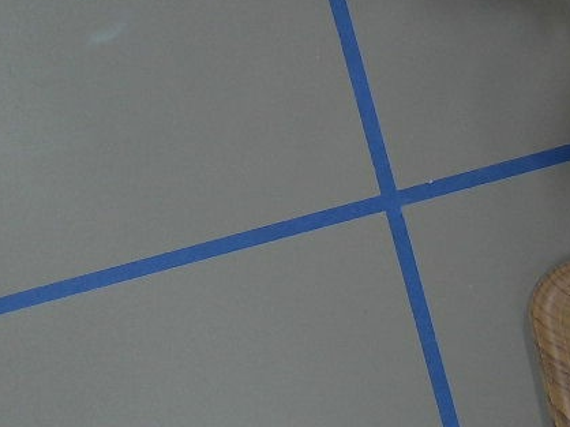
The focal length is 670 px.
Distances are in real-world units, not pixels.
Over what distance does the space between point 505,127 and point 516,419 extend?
17.4 centimetres

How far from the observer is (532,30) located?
378 mm

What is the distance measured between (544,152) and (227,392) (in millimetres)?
235

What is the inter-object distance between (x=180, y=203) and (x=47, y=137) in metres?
0.085

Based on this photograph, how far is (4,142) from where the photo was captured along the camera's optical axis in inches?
16.29

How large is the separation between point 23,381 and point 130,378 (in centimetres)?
6.1

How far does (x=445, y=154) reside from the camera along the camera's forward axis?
384mm

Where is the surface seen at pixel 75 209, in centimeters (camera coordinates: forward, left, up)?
(40.9, 11.9, 0.2)

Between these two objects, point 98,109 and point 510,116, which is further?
point 98,109

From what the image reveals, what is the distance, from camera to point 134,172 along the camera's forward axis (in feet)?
1.329

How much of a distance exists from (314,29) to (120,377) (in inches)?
9.12

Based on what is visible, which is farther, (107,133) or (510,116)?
(107,133)

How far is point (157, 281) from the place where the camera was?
0.403m

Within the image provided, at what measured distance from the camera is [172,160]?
40.3 cm

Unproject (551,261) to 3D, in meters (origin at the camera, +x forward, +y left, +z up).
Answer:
(0.377, -0.157, -0.028)

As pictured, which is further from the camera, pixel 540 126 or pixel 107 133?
pixel 107 133

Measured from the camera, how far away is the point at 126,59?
1.331 ft

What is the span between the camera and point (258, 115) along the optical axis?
397 mm

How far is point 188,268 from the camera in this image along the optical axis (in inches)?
15.81

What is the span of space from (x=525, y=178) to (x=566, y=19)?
3.82 inches

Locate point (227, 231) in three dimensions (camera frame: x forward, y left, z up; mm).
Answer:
(399, 33, -10)
